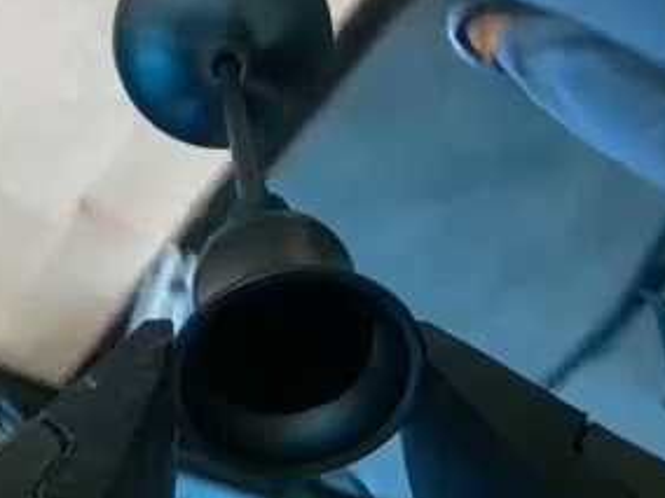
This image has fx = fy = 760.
Prompt: Looking at this photo, what's the depth of the spot at pixel column 574, row 494?
Response: around 0.06 m

Prompt: Please give distance of the spot at pixel column 448, row 22 from the spot at pixel column 609, row 365.
Response: around 1.12 m

Prompt: Is the spot at pixel column 577, row 354 more distant from the camera than 4 m?
Response: no

Prompt: Identify whichever of the spot at pixel column 448, row 22 and the spot at pixel column 609, row 365 lies farther from the camera.
Response: the spot at pixel column 609, row 365

Prompt: Which is more close to camera, the spot at pixel column 509, row 249 or the spot at pixel column 76, row 440?
Response: the spot at pixel column 76, row 440

Prompt: What's the depth to the spot at pixel column 59, row 244?
Response: around 0.37 m

